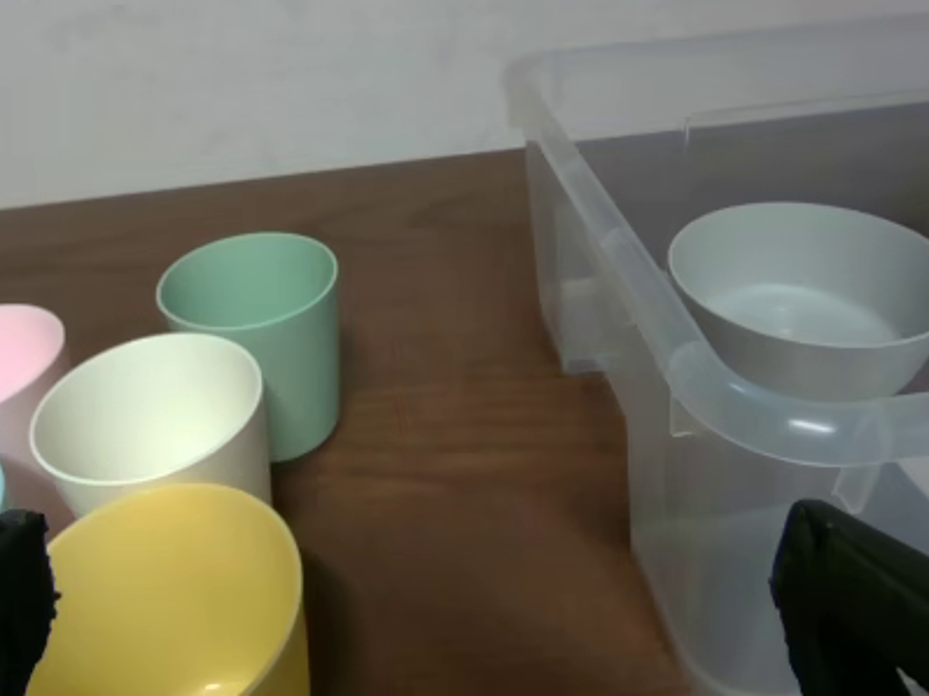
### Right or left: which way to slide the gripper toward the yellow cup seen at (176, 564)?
left

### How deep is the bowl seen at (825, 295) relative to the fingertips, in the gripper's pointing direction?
about 25.5 cm

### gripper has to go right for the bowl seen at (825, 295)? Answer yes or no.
yes

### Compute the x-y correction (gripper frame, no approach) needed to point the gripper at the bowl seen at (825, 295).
right: 20.8 cm, then down: 9.7 cm

